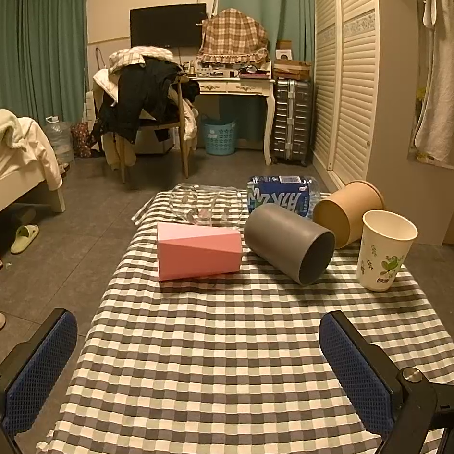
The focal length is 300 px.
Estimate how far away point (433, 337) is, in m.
0.23
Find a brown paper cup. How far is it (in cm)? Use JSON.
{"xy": [340, 212], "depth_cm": 36.6}
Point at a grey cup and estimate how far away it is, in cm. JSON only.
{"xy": [289, 240], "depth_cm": 31.6}
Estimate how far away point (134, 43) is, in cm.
242.9
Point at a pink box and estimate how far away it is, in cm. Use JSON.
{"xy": [190, 251], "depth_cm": 32.3}
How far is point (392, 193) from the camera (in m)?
1.20
